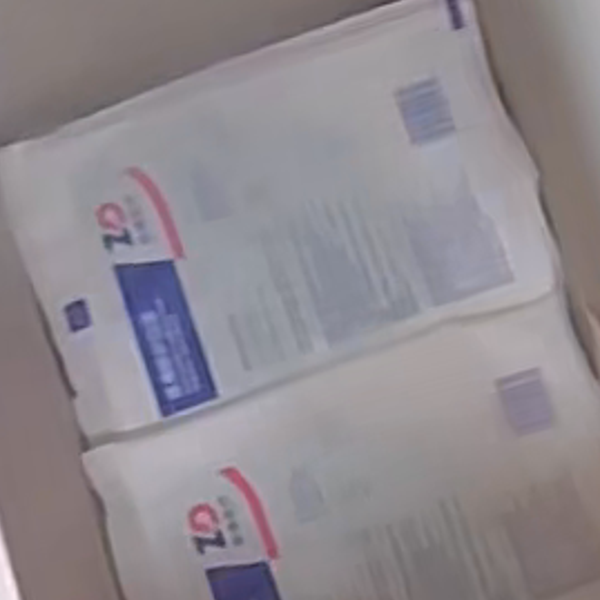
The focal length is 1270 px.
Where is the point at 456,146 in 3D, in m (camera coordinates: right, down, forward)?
(0.061, -0.061, 0.497)

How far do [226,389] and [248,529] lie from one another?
0.175 feet

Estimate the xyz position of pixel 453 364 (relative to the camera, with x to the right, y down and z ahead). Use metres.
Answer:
(0.058, 0.025, 0.477)

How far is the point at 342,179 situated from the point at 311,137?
20mm

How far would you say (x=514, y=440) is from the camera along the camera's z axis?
47.4cm

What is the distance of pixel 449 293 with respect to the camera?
489 millimetres

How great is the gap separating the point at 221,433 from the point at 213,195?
0.306 ft

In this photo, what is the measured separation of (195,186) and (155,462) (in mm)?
108

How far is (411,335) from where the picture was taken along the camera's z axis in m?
0.48

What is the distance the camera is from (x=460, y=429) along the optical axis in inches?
18.64

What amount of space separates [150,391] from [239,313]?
0.04 meters

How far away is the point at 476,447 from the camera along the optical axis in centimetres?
47.3

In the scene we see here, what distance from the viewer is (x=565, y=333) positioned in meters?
0.48

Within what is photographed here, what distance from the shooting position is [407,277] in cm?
49.0

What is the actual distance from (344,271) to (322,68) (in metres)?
0.08

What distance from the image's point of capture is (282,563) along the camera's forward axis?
0.47m

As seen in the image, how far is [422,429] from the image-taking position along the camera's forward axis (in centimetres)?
47.2

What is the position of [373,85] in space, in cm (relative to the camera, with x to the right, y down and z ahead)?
(2.9, -8.3, 49.5)
